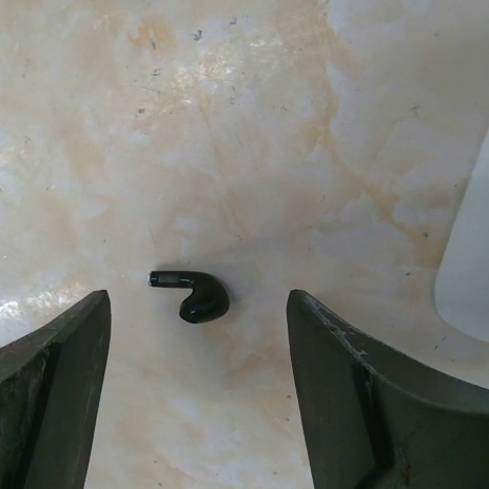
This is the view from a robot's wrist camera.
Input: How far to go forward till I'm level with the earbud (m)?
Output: 0.008
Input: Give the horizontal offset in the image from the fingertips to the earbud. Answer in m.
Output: 0.002 to the right
